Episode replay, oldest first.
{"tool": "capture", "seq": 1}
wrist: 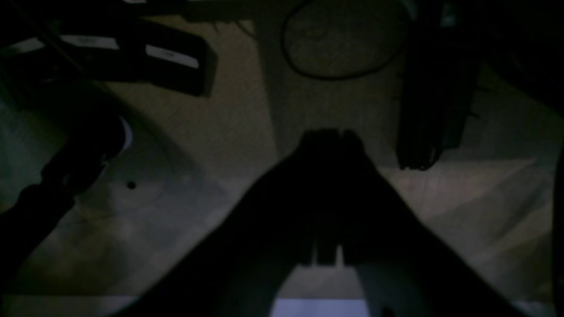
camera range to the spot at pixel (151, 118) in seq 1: 79 cm
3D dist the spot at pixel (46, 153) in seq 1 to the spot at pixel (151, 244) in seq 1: 39 cm
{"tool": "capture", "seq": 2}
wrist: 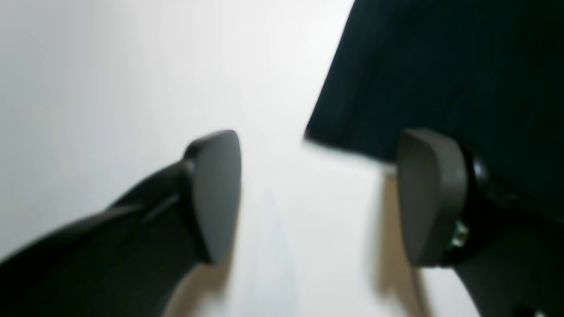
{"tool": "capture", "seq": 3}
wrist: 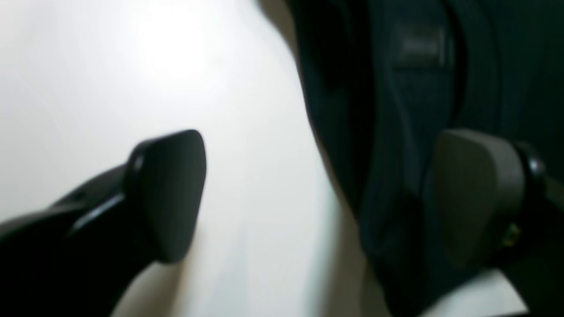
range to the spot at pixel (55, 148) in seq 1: 90 cm
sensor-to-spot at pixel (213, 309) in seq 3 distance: 15 cm
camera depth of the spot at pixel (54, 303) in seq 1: 135 cm
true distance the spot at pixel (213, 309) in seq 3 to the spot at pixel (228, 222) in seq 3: 4 cm
